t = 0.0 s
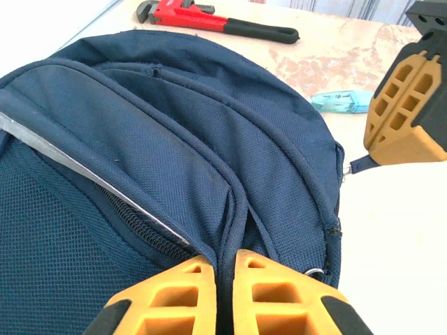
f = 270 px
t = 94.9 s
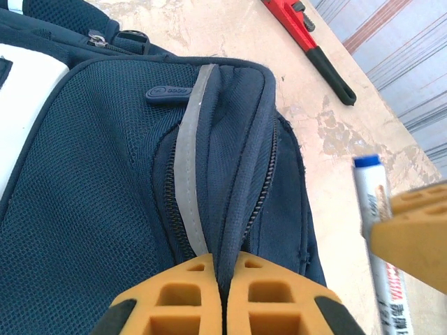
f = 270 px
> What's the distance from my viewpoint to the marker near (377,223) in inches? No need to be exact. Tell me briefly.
Close to 5 in.
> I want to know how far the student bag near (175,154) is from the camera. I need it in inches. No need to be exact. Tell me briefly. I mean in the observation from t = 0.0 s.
4 in, roughly.
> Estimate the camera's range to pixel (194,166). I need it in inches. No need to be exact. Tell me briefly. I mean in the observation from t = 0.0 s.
I'd estimate 4 in.
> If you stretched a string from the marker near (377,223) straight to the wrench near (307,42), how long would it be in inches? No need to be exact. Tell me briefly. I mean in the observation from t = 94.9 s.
My estimate is 17 in.
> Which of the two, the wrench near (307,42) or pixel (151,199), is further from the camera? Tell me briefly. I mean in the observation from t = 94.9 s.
The farther one is the wrench near (307,42).
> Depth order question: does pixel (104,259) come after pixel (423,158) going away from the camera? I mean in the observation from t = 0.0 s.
nope
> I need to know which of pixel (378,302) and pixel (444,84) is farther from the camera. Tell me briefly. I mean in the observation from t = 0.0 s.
pixel (378,302)
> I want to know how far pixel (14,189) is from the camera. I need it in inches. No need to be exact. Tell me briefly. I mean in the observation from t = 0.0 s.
About 5 in.
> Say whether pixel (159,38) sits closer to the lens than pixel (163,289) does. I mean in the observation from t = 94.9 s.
nope
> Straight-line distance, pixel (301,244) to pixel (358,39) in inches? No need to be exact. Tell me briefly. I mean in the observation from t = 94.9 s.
Roughly 22 in.
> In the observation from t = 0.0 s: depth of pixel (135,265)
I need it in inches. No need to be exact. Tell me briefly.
Somewhere near 4 in.
